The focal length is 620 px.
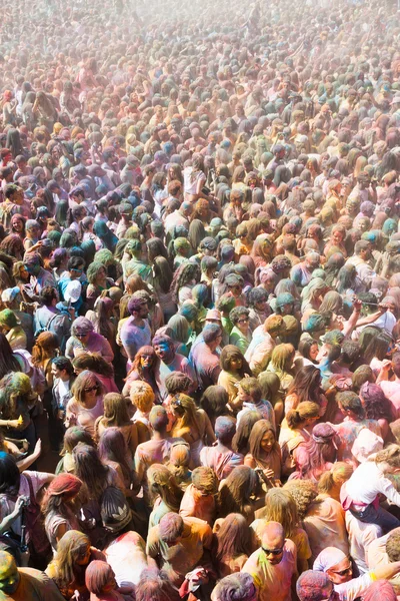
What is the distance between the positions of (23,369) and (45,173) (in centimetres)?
665

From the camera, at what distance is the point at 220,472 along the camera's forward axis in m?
5.42

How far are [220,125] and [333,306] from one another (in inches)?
362

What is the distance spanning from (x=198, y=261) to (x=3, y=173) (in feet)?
15.6

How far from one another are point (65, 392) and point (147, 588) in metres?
2.74

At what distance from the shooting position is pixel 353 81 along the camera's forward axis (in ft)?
56.2

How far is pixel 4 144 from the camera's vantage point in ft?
45.5

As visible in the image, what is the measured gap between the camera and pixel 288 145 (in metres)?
13.4

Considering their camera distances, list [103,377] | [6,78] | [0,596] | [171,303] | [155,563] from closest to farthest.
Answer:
[0,596] < [155,563] < [103,377] < [171,303] < [6,78]

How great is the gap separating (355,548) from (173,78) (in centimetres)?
1713

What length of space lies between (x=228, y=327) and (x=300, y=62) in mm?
15568

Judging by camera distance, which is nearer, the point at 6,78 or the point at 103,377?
the point at 103,377

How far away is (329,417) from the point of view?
6102 mm

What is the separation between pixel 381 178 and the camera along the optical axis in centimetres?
1180

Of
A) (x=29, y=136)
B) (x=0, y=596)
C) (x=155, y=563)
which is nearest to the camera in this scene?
(x=0, y=596)

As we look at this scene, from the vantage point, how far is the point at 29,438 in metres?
6.21

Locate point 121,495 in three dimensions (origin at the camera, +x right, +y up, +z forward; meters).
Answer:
(-0.62, -1.54, 4.93)

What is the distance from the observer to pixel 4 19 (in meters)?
27.9

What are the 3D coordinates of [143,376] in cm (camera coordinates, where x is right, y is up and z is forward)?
(-60, -80, 658)

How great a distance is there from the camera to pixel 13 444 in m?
5.71

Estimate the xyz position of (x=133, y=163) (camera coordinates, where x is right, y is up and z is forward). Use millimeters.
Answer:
(-1361, 2795, 12734)

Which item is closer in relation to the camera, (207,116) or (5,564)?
(5,564)

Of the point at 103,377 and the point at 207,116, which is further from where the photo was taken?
the point at 207,116
